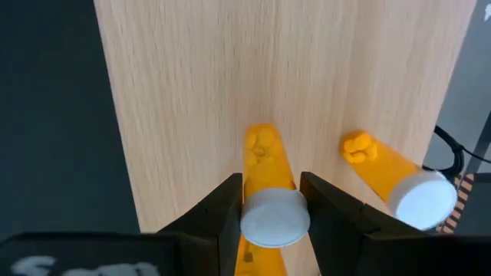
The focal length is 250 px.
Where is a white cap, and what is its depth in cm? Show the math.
Position in the image: (275, 221)
Opposite edges: (242, 218), (309, 218)
Size in the image = 309 - 242 = 67 px
Physical size ≈ 2.4 cm
Distance from the camera = focal length × physical size / size in the image = 250 × 2.4 / 67 = 9.0 cm
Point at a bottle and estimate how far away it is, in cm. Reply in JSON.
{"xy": [416, 192], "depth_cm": 10.2}
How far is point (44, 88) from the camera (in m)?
0.171
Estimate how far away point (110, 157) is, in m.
0.196
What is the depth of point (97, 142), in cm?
19.0
